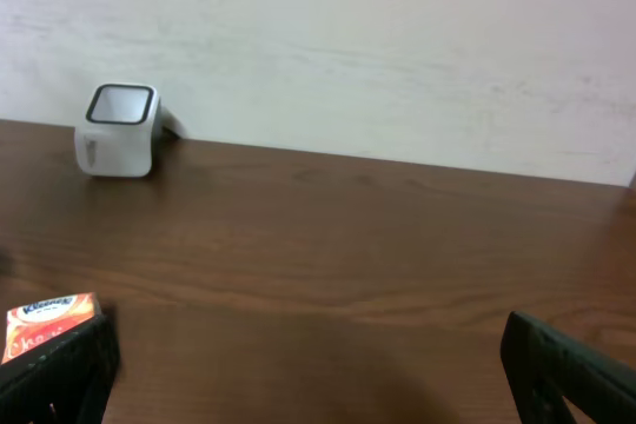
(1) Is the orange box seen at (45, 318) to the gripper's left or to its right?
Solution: left
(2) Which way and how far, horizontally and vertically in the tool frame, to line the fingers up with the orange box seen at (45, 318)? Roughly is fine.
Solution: 17 cm to the left / 10 cm down
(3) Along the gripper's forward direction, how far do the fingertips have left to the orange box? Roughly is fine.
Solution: 12 cm
